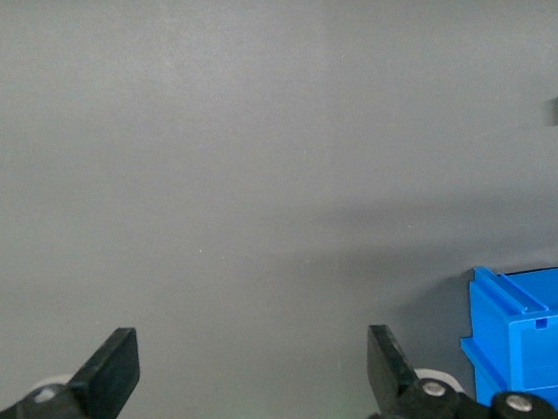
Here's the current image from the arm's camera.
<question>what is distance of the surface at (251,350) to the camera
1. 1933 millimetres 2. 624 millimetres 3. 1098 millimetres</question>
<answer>2</answer>
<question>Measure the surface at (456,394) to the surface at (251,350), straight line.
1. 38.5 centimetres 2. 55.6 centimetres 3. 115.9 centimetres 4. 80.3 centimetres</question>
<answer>2</answer>
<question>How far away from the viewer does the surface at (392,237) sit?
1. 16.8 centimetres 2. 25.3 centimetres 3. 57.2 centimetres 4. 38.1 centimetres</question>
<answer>3</answer>
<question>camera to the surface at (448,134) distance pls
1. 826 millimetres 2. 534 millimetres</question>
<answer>2</answer>
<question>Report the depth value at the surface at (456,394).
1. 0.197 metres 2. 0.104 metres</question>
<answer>2</answer>
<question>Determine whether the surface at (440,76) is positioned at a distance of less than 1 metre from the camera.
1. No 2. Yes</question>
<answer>2</answer>
